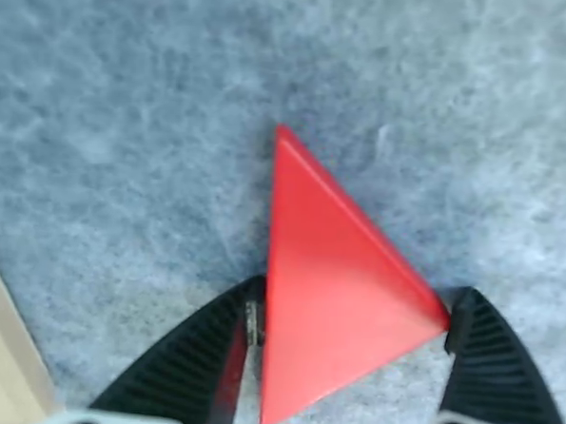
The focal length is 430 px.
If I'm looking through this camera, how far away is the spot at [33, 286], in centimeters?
The spot at [33, 286] sits about 12.4 centimeters away.
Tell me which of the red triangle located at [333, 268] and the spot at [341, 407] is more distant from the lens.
The spot at [341, 407] is more distant.
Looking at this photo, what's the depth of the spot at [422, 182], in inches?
The depth is 4.0 inches.
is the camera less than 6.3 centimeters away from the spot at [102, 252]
No.
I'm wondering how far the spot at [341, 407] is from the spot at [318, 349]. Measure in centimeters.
Estimated: 4.0 centimeters.
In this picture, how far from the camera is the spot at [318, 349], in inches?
The depth is 4.5 inches.
